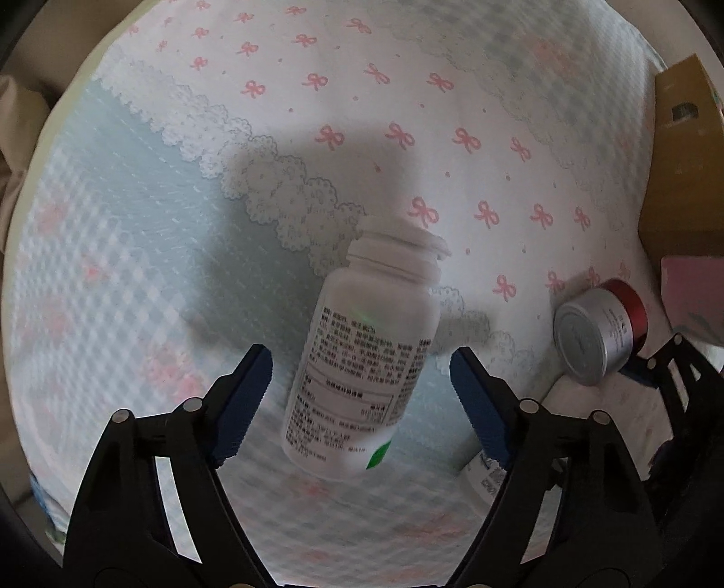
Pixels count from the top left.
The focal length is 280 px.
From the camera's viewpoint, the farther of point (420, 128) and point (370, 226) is point (420, 128).
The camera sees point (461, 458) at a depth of 141 mm.
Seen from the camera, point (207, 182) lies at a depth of 127 mm.
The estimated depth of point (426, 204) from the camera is 133 mm.
